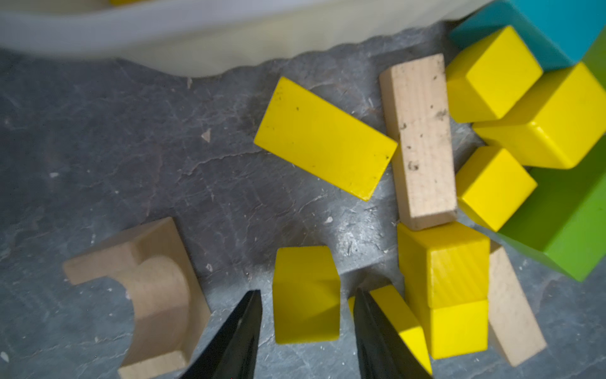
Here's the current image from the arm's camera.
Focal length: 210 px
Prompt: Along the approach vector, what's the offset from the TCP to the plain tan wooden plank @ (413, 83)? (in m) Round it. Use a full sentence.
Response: The forward distance from the fingertips along the gripper's pointing direction to the plain tan wooden plank @ (413, 83) is 0.04 m.

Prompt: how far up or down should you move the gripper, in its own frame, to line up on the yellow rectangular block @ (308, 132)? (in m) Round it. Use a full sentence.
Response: The gripper's vertical error to the yellow rectangular block @ (308, 132), expressed in its own frame, is 0.06 m up.

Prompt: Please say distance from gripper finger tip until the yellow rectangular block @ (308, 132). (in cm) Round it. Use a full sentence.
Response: The distance from the fingertips to the yellow rectangular block @ (308, 132) is 7 cm.

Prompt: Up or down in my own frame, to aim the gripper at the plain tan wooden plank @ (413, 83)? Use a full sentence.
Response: In the tool frame, the vertical direction toward the plain tan wooden plank @ (413, 83) is up.

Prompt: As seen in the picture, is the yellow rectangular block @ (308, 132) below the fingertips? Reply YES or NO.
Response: NO.

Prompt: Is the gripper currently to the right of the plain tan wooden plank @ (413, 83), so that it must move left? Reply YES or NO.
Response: NO

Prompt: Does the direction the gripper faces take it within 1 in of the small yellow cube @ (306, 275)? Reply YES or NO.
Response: YES

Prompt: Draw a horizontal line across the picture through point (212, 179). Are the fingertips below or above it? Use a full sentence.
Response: In the picture, the fingertips are below point (212, 179).

